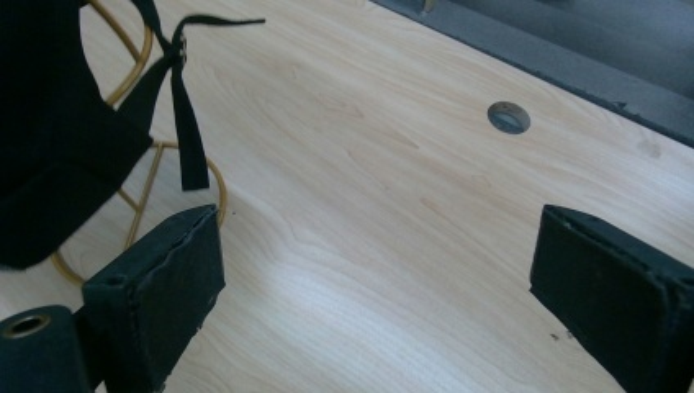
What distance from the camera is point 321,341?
28.3cm

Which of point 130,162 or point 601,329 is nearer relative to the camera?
point 601,329

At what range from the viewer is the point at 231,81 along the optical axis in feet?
1.386

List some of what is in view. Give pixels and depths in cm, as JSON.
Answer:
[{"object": "stand", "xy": [138, 213], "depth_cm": 33.0}, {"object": "cap", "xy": [58, 123], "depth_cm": 14.9}]

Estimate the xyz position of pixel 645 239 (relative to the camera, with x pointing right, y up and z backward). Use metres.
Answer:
(0.285, -0.042, -0.336)

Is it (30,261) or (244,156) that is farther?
(244,156)

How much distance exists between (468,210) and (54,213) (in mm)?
312

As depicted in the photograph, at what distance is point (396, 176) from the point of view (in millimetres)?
363

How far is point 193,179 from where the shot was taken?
207 millimetres

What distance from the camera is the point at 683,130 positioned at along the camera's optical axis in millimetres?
1238

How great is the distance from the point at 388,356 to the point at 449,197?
0.160m

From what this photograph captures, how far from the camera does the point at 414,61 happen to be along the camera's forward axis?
45.2cm

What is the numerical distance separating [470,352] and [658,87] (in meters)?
1.602

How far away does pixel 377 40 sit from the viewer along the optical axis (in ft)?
1.542

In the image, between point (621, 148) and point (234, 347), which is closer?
point (234, 347)

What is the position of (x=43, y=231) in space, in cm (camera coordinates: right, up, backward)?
(-13.8, -1.6, -16.1)

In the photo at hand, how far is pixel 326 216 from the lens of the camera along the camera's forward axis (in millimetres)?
337

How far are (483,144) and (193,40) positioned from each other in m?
0.383
